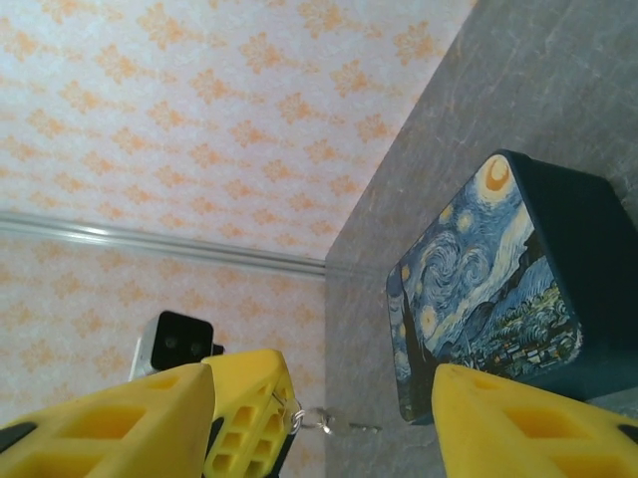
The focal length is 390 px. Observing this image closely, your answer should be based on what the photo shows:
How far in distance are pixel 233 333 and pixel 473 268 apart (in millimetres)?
677

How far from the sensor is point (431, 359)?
10.48 inches

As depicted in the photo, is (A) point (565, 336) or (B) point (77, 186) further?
(B) point (77, 186)

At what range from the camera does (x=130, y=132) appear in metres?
0.623

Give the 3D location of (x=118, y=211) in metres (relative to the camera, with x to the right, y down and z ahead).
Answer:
(-0.422, -0.050, 0.797)

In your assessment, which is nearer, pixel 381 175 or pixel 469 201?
pixel 469 201

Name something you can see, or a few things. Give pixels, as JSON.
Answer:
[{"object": "key", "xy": [339, 425]}]

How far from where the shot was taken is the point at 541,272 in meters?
0.186

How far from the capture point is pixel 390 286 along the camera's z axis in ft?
1.148

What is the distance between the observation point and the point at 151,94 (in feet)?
1.846

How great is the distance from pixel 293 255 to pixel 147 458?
34.18 inches

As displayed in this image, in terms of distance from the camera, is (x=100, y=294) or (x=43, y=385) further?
(x=100, y=294)

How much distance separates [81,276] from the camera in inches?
31.41

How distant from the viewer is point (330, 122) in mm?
599

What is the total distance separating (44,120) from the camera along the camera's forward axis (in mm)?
605

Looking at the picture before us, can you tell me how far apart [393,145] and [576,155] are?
35.1 centimetres

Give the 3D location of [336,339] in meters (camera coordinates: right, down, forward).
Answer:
(0.025, 0.192, 0.722)

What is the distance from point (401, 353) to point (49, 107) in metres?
0.620
